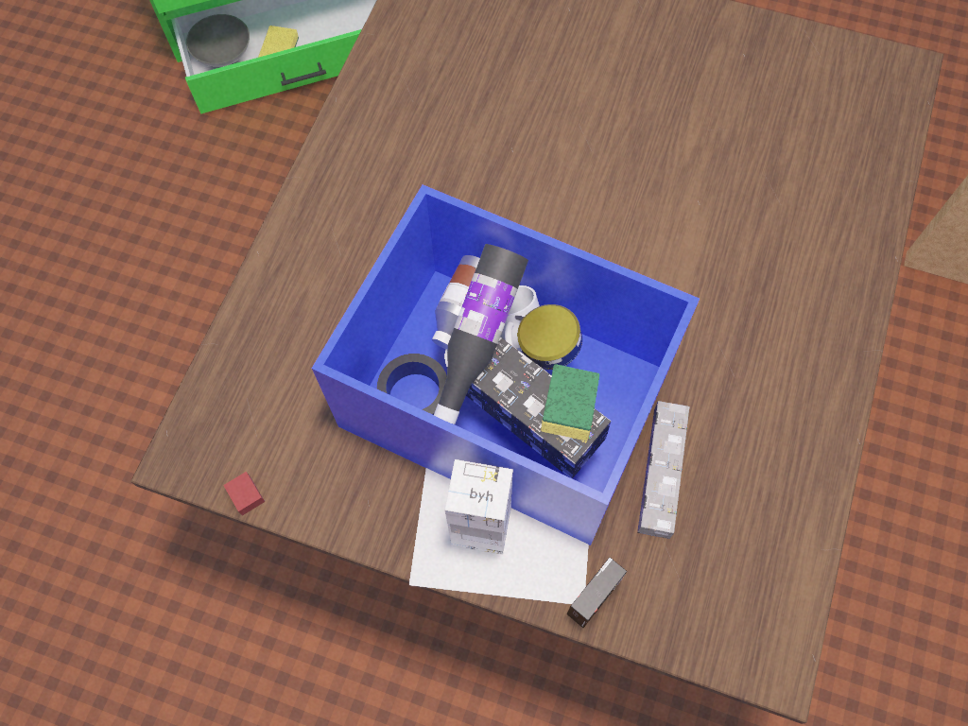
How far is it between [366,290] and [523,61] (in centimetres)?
63.9

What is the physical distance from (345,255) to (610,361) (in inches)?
17.61

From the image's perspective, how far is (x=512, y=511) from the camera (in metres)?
1.33

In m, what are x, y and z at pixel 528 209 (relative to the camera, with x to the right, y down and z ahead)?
(0.072, -0.247, 1.526)

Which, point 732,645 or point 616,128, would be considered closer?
point 732,645

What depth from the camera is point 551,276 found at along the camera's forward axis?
132.1cm

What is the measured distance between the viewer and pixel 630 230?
1.51m

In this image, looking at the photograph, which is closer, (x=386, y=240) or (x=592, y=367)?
(x=592, y=367)

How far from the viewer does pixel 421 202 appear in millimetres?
1278

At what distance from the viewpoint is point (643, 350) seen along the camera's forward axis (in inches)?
54.67

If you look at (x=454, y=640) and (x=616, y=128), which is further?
(x=454, y=640)

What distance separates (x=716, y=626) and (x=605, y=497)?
0.30 m

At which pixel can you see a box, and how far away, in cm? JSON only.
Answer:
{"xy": [664, 470], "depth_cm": 131.5}

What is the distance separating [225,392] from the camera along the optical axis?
1.41 m

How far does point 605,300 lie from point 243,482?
0.56m

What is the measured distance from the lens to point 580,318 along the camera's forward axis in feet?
4.56

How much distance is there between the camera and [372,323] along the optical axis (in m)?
1.30

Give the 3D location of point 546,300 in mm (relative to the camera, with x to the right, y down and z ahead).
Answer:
(92, -92, 1391)
